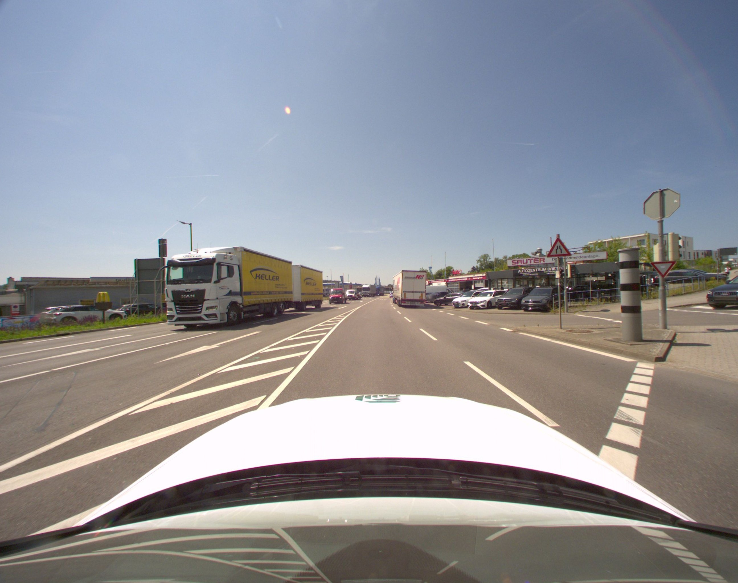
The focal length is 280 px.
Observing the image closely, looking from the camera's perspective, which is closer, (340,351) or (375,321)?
(340,351)

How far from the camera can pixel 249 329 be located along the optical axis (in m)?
12.6

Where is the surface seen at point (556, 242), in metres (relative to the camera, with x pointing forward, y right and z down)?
(10.45, 6.88, -1.75)

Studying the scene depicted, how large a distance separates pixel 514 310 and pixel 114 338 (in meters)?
23.6

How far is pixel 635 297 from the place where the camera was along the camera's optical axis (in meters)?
7.41

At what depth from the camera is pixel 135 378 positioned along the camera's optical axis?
5355 mm

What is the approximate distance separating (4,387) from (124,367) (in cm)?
163

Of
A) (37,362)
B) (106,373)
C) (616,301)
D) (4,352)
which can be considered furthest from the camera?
(616,301)

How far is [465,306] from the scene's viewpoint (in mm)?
26932

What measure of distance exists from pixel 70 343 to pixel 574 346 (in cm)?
1839

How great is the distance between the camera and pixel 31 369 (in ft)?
21.6

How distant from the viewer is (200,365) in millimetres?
6235

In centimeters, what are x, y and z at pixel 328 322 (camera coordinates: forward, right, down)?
(1454, -241, 172)

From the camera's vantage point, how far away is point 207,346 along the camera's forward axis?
8.62 metres

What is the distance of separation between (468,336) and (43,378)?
10961mm

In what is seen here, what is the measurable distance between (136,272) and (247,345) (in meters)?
16.8

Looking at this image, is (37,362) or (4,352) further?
(4,352)

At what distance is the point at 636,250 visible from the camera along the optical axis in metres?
7.40

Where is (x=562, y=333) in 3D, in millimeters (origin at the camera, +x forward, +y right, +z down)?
(9505, 6475, 1469)

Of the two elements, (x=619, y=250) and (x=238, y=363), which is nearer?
(x=238, y=363)

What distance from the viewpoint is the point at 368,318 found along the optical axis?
1691cm

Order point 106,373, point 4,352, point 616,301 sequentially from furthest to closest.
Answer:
point 616,301 → point 4,352 → point 106,373

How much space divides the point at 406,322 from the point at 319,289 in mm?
16437
